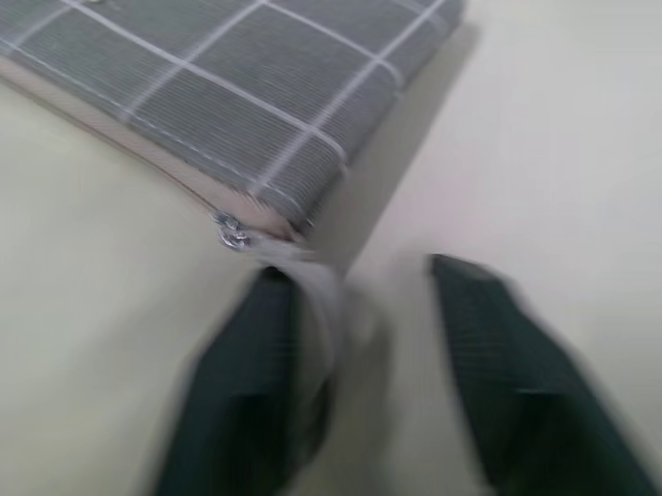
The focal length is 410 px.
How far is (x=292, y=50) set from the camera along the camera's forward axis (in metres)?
0.11

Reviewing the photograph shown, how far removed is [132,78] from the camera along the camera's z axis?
10.3cm

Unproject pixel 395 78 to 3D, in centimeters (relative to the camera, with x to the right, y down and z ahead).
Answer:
(2.2, -5.3, 12.8)

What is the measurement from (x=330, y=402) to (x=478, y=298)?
3.5 centimetres

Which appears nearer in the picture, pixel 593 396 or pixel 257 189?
pixel 593 396

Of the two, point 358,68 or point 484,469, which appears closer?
point 484,469

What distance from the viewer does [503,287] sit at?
0.08m

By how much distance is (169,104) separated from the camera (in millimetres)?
102

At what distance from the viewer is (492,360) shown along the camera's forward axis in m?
0.07

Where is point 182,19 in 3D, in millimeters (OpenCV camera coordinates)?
(-42, -68, 119)

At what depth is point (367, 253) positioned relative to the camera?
0.11 metres

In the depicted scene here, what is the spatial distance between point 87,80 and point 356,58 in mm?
70

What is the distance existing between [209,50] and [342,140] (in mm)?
48

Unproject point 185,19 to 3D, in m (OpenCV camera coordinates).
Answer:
(-0.041, -0.068, 0.119)

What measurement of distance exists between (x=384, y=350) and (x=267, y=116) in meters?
0.06

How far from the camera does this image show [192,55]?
113mm

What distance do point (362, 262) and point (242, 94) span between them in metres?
0.05

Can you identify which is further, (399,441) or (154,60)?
(154,60)

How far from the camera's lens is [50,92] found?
105mm

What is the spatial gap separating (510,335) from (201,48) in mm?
108

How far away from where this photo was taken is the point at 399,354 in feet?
0.30
